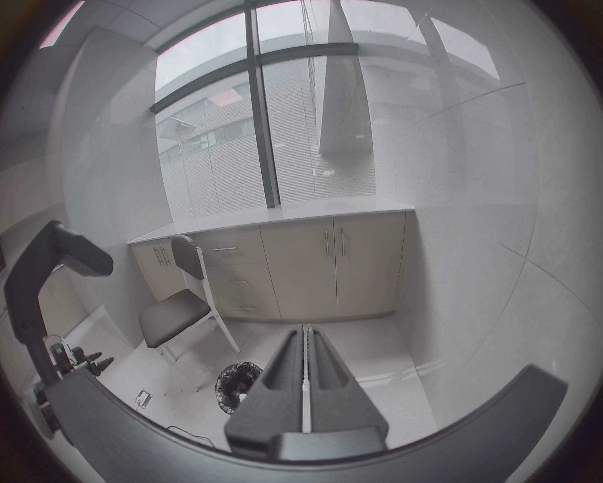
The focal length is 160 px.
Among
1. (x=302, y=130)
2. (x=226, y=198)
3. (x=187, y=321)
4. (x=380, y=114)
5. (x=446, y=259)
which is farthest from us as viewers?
(x=226, y=198)

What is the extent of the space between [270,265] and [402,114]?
1.070m

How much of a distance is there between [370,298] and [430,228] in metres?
0.549

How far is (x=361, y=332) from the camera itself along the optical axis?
0.970m

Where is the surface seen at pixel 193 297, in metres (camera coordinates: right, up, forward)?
(-0.638, -0.332, 0.821)

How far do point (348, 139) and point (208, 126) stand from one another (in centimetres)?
121.0

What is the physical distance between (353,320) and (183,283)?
130.4cm

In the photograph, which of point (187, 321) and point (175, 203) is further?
point (175, 203)

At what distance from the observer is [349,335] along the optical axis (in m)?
0.973

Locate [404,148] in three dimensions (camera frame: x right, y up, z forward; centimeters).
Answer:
(52.8, 47.6, 68.5)

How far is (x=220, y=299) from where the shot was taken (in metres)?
1.048

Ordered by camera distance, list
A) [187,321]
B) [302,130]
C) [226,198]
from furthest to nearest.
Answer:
[226,198], [302,130], [187,321]

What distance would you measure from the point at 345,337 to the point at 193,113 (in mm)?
2246

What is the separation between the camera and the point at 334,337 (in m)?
0.974

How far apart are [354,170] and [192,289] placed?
146.4 cm

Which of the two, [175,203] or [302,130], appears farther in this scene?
[175,203]

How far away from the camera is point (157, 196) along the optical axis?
4.169 ft

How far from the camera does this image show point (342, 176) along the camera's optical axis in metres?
1.172

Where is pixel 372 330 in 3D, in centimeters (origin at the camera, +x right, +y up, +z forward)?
(48.4, -60.7, 96.8)

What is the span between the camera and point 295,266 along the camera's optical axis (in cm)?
89.0

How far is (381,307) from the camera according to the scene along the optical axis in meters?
0.953

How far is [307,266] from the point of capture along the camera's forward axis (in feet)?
2.900

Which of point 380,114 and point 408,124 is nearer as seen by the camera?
point 408,124
